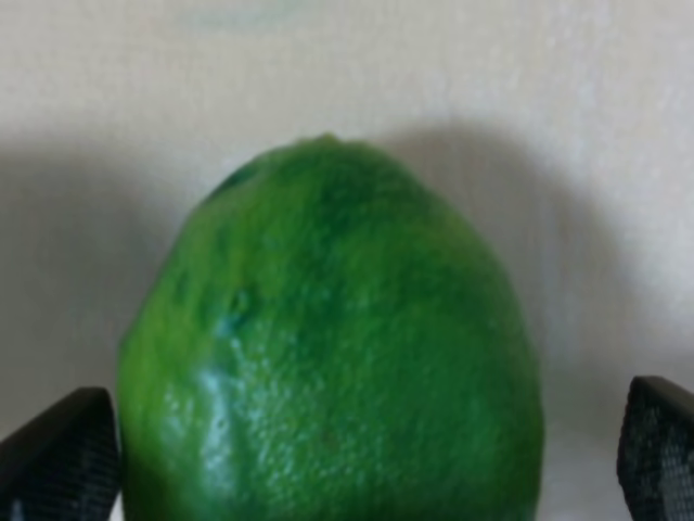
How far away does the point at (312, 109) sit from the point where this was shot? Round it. about 0.12 m
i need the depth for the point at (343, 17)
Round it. about 0.11 m
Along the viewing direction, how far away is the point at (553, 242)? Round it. about 0.12 m
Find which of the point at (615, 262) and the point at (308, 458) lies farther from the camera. the point at (615, 262)
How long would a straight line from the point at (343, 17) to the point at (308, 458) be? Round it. about 0.08 m
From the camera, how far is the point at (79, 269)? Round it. about 0.13 m
